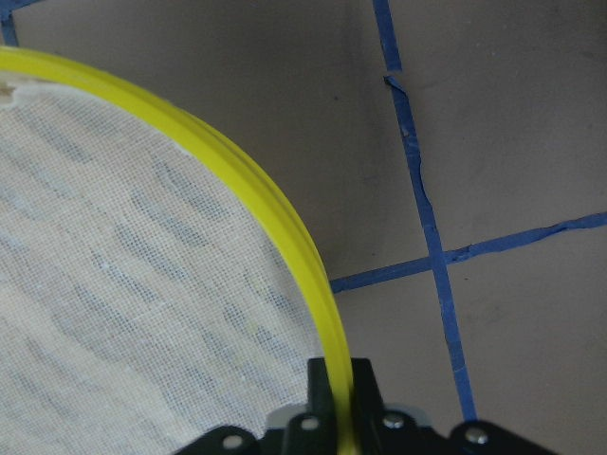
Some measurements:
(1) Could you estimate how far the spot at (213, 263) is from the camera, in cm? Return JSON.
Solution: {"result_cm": 16.3}
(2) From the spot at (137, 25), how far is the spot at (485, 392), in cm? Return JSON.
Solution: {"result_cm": 35.5}
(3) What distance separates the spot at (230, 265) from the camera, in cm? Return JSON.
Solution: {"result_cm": 16.3}
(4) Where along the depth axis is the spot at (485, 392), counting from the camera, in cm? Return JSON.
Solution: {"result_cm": 32.7}
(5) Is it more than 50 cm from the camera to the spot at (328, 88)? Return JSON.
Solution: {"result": false}
